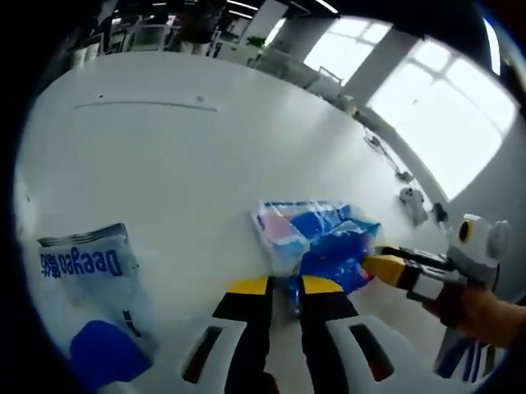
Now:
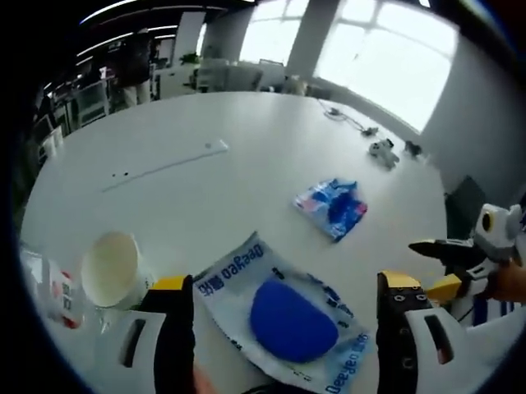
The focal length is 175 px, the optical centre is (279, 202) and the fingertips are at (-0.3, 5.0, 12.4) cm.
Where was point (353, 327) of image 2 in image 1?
out of view
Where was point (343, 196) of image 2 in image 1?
[351, 238]
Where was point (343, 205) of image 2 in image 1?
[343, 254]
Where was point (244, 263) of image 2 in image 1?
[83, 268]
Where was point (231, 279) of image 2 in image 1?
[65, 276]
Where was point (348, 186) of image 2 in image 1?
[365, 226]
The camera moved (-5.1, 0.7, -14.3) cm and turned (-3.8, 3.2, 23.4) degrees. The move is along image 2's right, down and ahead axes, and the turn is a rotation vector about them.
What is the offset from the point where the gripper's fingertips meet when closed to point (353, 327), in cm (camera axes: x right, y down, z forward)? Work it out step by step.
In image 1: out of view, so can't triangulate
Depth by eye: about 16.0 cm
Right of the camera: about 9.1 cm
Down from the camera: about 15.4 cm
From the fingertips = (right, down, depth) - fingertips = (9.1, 15.4, 16.0) - (-0.3, 5.0, 12.4) = (9.4, 10.4, 3.6) cm
Between the fingers? no
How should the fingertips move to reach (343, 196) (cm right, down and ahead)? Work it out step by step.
In image 1: (351, 238)
Lens distortion: small
With the camera's turn undone = (351, 238) rotated by (3.8, -3.2, -23.4) degrees = (345, 197)
Parallax in x = 345 - 343 = 2 px, too small to triangulate
Depth by eye: about 31.0 cm
Right of the camera: about 11.9 cm
Down from the camera: about -1.1 cm
From the fingertips = (right, down, depth) - fingertips = (11.9, -1.1, 31.0) - (-0.3, 5.0, 12.4) = (12.2, -6.1, 18.6) cm
Between the fingers? no
